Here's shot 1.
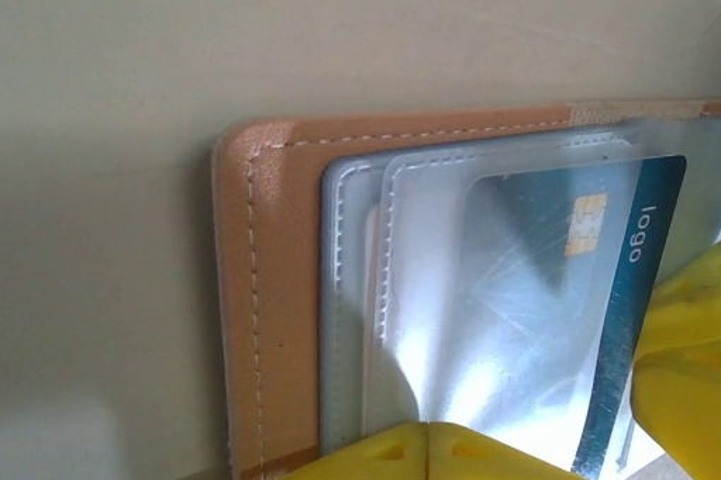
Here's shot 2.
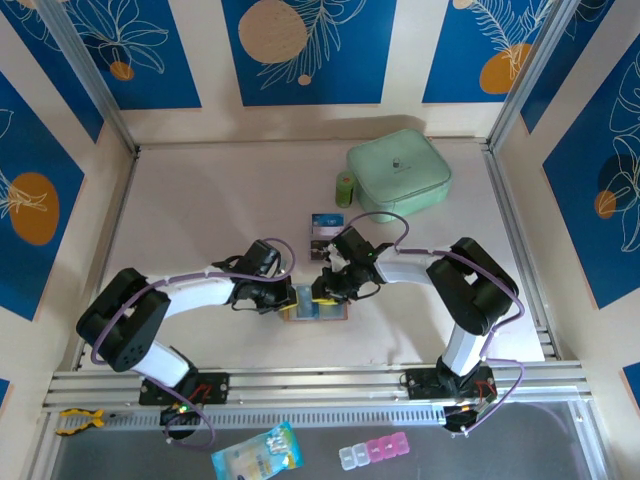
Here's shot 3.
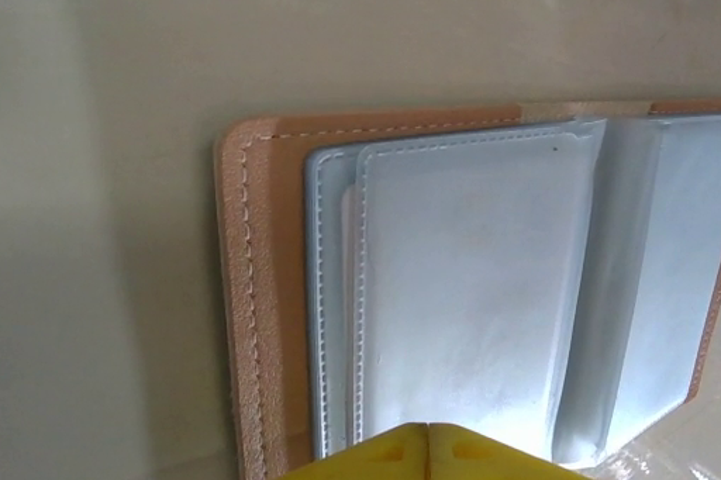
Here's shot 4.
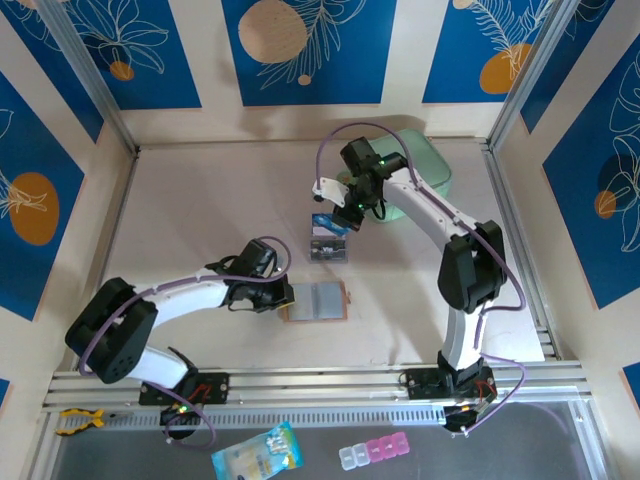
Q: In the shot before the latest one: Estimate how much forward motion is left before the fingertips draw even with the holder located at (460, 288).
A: Roughly 0.019m
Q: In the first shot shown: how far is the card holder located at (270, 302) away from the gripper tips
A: Roughly 0.041m
